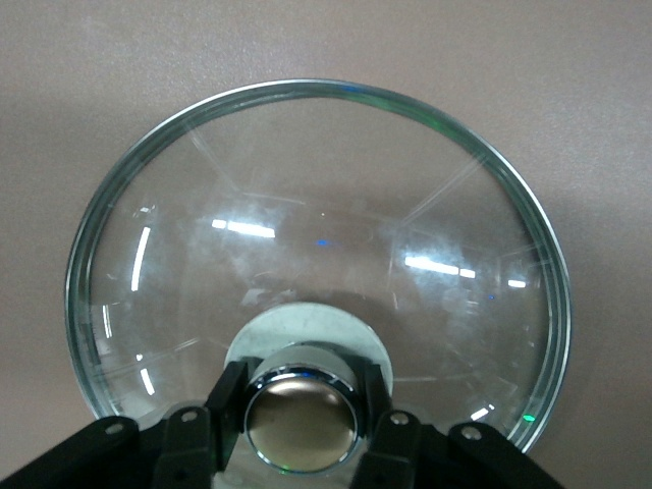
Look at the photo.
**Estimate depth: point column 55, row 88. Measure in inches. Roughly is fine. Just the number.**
7

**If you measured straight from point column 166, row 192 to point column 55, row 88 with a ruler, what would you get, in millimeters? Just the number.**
65

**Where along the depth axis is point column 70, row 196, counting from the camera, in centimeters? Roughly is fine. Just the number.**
19

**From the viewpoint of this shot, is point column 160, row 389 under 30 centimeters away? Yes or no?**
Yes

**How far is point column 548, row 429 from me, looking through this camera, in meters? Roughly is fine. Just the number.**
0.21

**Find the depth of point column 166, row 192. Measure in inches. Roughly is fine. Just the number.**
7

